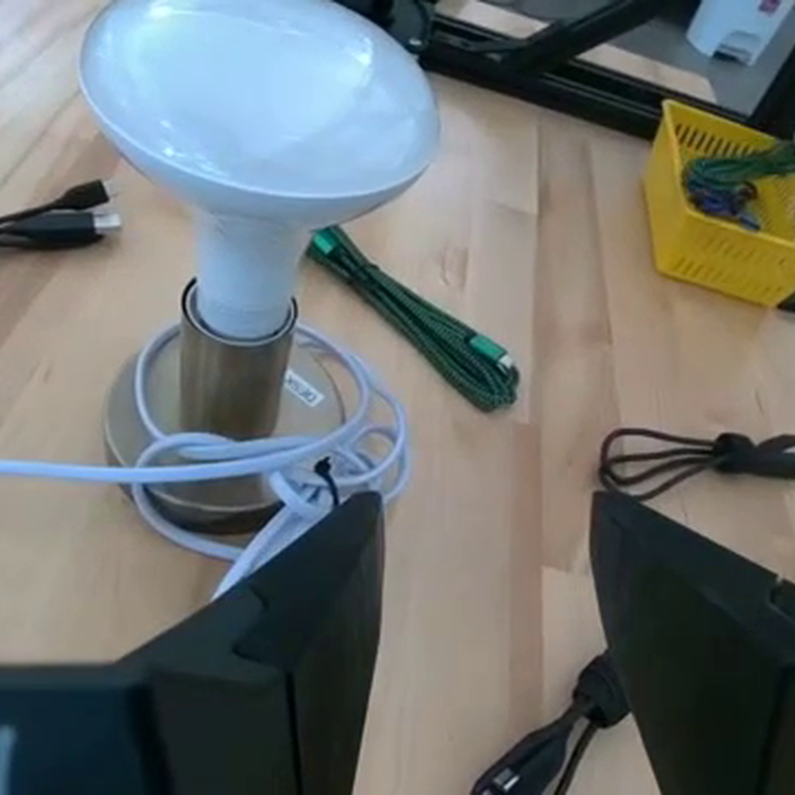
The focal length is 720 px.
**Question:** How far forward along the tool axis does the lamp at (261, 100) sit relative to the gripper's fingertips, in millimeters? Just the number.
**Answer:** 96

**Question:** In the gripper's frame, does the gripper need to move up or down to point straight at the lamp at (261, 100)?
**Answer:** up

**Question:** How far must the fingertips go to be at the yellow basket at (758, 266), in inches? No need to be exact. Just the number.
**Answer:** 16

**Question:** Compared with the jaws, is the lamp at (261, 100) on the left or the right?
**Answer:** left

